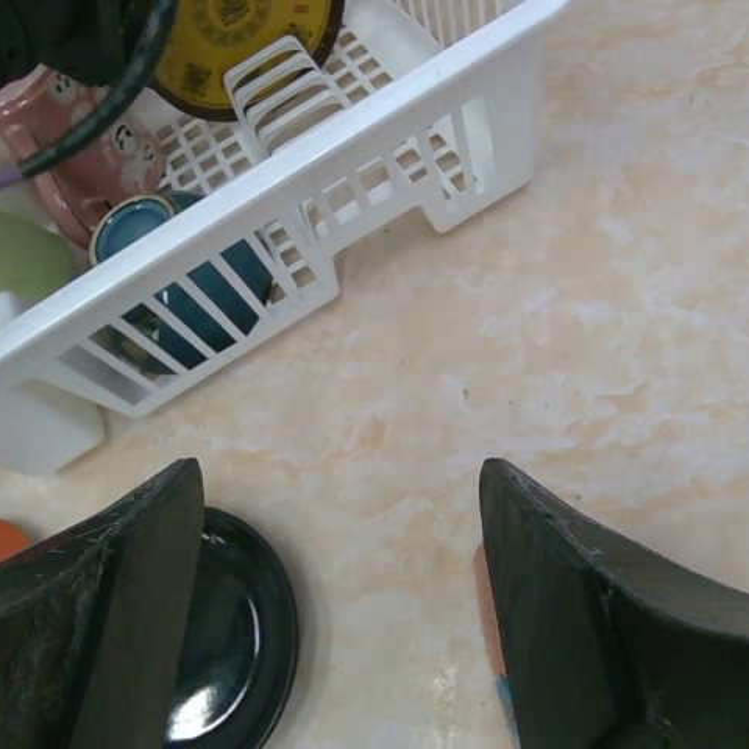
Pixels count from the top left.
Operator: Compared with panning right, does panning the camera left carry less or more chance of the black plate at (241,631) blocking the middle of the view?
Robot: more
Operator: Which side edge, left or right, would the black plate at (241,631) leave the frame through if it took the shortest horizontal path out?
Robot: left
